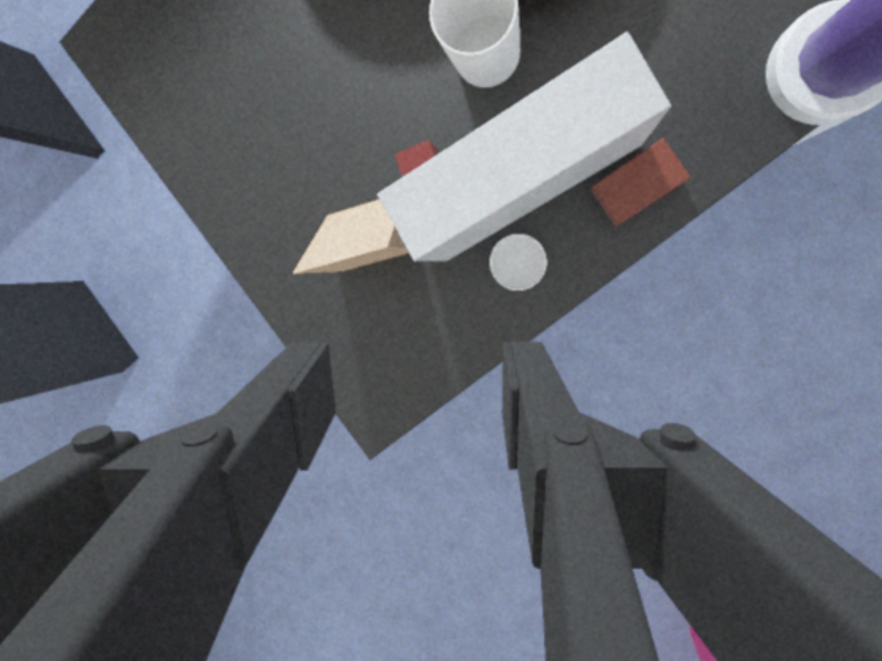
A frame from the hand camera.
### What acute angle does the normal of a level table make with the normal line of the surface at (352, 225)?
58°.

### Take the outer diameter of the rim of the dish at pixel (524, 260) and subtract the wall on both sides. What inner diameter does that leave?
1.9 in.

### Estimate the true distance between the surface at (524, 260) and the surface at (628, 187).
4.3 in.

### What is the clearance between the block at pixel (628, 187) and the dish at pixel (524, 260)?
2.5 in.

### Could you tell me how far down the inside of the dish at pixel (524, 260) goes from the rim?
0.4 in.

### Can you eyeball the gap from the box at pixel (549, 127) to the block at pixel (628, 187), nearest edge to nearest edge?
0.3 in.

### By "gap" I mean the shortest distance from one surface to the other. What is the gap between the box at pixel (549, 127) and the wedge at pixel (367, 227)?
0.3 in.

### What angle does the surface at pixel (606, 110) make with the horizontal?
0°.

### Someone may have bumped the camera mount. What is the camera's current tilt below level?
74°.

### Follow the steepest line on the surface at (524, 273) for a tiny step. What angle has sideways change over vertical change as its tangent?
90°.

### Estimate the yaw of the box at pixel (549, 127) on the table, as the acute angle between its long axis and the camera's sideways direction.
30°.

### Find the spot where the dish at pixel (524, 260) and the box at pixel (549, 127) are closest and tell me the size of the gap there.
0.4 in.

